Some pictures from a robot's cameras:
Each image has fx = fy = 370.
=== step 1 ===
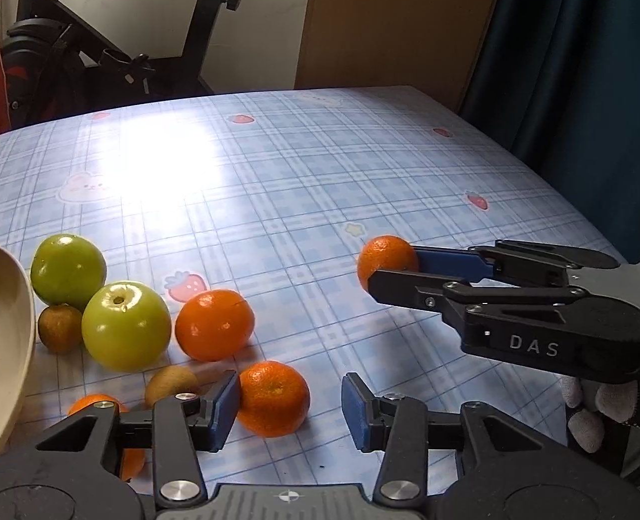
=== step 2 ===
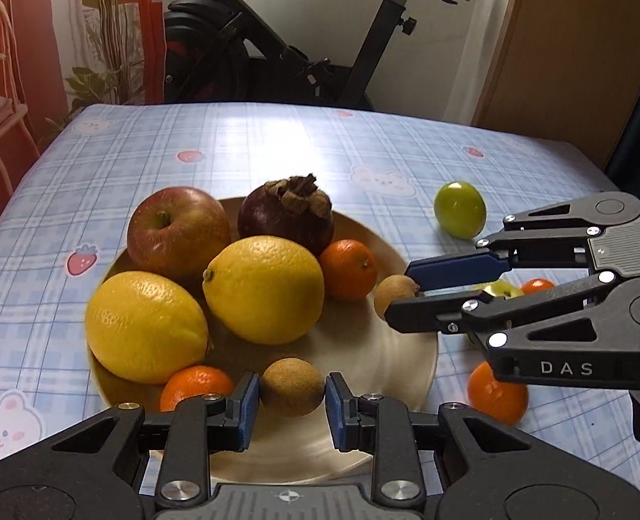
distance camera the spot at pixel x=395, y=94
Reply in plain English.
The camera is separated from the spot at pixel x=395, y=94 by 1.23 metres.

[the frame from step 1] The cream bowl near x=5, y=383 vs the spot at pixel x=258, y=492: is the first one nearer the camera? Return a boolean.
False

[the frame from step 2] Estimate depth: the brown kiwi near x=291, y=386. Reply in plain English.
The distance between the lens and the brown kiwi near x=291, y=386 is 0.14 metres.

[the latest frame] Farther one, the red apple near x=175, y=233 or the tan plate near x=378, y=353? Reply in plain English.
Between the red apple near x=175, y=233 and the tan plate near x=378, y=353, the one lying at greater depth is the tan plate.

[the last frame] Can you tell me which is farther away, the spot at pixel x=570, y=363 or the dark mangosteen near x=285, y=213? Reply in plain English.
For the spot at pixel x=570, y=363 versus the dark mangosteen near x=285, y=213, the deeper object is the dark mangosteen near x=285, y=213.

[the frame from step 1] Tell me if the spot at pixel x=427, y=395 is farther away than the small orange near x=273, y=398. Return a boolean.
True

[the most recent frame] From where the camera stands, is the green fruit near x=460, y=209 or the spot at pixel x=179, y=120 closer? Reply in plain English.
Checking the green fruit near x=460, y=209 against the spot at pixel x=179, y=120, the one with less depth is the green fruit near x=460, y=209.

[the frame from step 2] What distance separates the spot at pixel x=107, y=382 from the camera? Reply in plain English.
From where the picture was taken, the spot at pixel x=107, y=382 is about 0.15 metres away.

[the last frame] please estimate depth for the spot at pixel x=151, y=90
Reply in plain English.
The distance between the lens and the spot at pixel x=151, y=90 is 0.94 metres.

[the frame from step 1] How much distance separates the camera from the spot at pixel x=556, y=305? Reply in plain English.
Looking through the camera, the spot at pixel x=556, y=305 is about 0.14 metres away.

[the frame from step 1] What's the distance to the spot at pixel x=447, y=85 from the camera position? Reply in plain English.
In camera coordinates, the spot at pixel x=447, y=85 has a depth of 0.63 metres.

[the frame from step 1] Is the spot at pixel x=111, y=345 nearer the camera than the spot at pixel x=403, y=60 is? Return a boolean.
True

